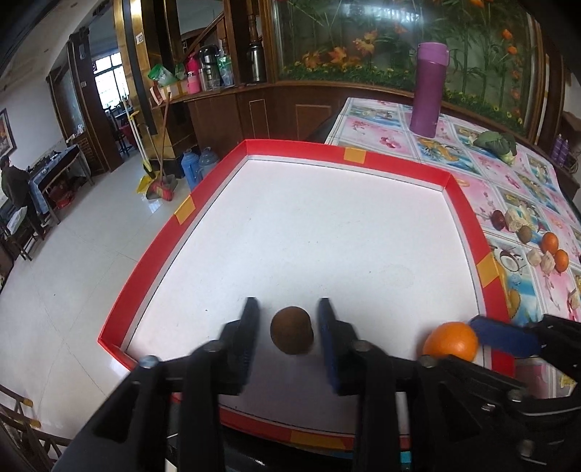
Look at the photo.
[request] Which direction, left or right, would the purple bottle at pixel [429, 91] need to go to end up on the other side of the small brown fruit at pixel [292, 335] as seen by the camera?
Options: left | right
[reply] left
[request] If this photo were mirrored left to right, would the purple bottle at pixel [429, 91] end up on the right half?
Options: yes | no
[reply] no
[request] If a grayscale depth render shows close things white and distant things black, which would be blacker, the small brown fruit at pixel [292, 335] or the purple bottle at pixel [429, 91]?
Options: the small brown fruit | the purple bottle
[reply] the purple bottle
[request] Reading the photo row by row from the bottom, which of the orange at pixel [450, 341] or the purple bottle at pixel [429, 91] would you reach first?
Options: the purple bottle | the orange
[reply] the orange
[request] If the picture were mirrored top-to-bottom, would the orange at pixel [450, 341] then sit nearer the top edge than the purple bottle at pixel [429, 91]?
Options: yes | no
[reply] yes
